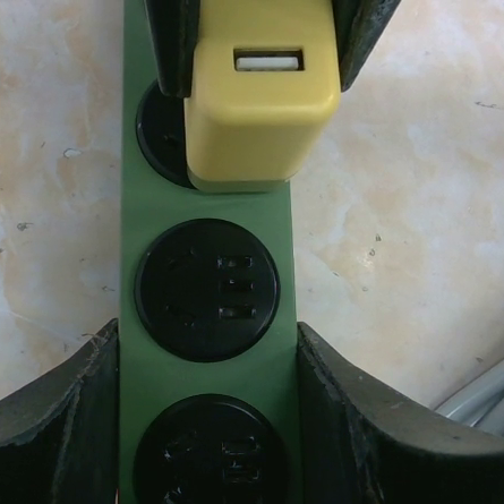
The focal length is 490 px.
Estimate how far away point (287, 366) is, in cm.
12.4
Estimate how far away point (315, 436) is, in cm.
11.1
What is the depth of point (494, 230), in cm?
16.6
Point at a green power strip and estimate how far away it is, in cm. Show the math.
Position in the image: (161, 378)
Endpoints: (121, 271), (292, 271)
Size in pixels = 292 − 121 = 171 px
True size ≈ 4.4 cm
Depth = focal length × true size / size in pixels = 490 × 4.4 / 171 = 12.6 cm
